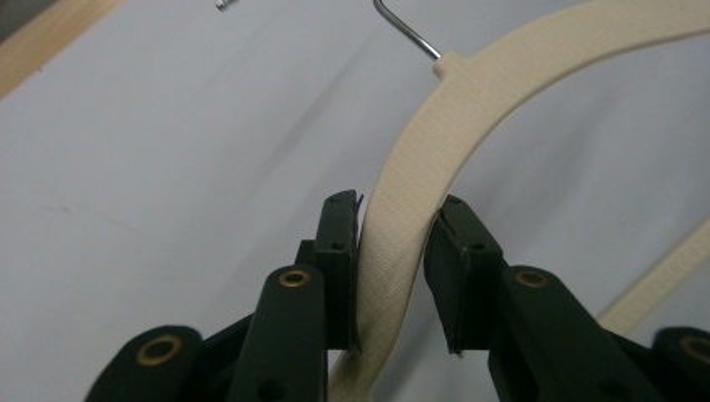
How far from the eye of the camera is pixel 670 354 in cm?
5.5

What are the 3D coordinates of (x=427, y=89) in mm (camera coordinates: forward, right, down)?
(168, 33, -52)

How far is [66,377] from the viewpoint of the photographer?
133 millimetres

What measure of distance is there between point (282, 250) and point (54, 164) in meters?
0.132

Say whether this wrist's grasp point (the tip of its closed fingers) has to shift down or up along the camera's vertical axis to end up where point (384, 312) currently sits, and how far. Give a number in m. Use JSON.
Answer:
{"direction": "down", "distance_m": 0.018}

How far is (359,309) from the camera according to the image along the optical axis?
0.279 ft

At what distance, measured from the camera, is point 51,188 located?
17.3cm

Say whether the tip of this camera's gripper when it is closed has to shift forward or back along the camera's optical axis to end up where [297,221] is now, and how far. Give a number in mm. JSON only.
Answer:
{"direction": "forward", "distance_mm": 34}

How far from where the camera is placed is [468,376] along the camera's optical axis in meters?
0.116

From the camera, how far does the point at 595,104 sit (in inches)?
5.98

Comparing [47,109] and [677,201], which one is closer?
[677,201]

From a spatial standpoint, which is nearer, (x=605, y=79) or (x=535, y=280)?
(x=535, y=280)

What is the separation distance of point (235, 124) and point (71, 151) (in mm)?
87

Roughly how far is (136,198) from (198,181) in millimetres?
30

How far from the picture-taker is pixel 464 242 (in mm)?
75

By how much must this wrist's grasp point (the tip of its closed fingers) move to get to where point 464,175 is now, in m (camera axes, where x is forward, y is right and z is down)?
(0.033, 0.034, -0.018)

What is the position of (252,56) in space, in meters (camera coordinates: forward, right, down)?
(0.194, -0.055, -0.078)

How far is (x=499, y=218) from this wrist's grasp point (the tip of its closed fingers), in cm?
5.0

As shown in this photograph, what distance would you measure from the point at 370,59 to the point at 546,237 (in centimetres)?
11.5

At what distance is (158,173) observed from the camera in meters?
0.168

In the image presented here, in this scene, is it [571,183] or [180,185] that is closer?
[571,183]

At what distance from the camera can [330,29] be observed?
195mm

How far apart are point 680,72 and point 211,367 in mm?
204

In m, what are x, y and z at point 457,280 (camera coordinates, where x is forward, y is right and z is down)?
(0.075, 0.021, 0.016)

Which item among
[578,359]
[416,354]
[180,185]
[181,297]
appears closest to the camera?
[578,359]

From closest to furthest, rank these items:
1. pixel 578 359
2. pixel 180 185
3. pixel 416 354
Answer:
pixel 578 359 < pixel 416 354 < pixel 180 185

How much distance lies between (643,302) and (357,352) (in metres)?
0.083
